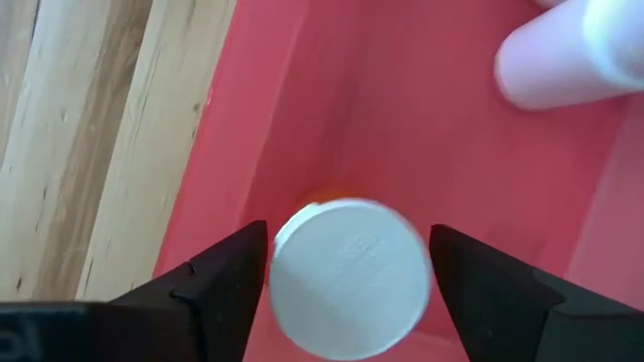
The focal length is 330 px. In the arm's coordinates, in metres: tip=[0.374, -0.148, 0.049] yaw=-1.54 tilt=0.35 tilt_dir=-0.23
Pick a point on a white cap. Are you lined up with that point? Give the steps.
White cap: pixel (350, 277)
Going straight down, the gripper lands at: (354, 240)
Error right in the picture ≈ -0.004 m
Error up in the picture ≈ -0.007 m
Picture right, in the arm's axes = (cos(yaw), sin(yaw)) = (cos(-1.54), sin(-1.54)) = (0.031, -1.000)
Picture up, in the arm's axes = (-sin(yaw), cos(yaw)) = (1.000, 0.031)
Move = error right × picture right + error up × picture up = -0.004 × (0.031, -1.000) + (-0.007) × (1.000, 0.031) = (-0.007, 0.004) m
Goal = tip + move = (0.374, -0.148) + (-0.007, 0.004) = (0.367, -0.144) m
Distance to move = √((-0.007)² + 0.004²) = 0.008 m
Lined up (within 0.02 m)? 0.008 < 0.02, so yes
